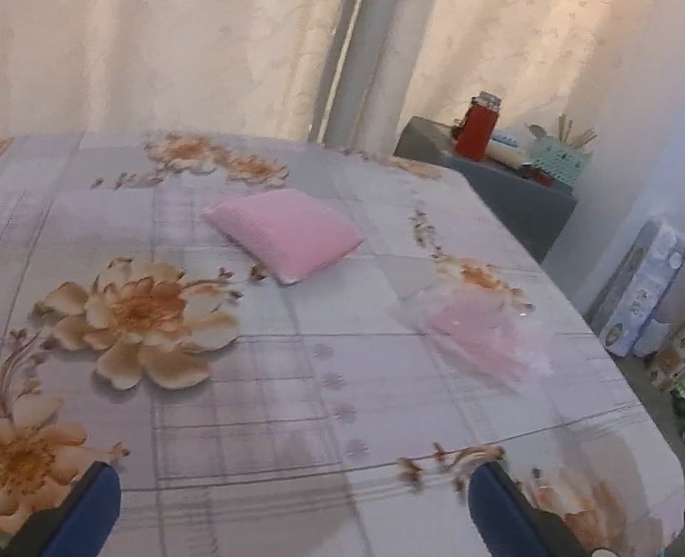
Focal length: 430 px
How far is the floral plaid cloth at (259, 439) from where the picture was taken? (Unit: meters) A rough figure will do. 0.21m
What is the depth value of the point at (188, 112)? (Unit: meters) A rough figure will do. 0.92m
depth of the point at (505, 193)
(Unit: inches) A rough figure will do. 45in
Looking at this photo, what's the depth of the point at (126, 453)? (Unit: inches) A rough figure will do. 7in
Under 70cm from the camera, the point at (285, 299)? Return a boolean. true
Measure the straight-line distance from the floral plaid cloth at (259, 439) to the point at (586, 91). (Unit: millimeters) 1598mm
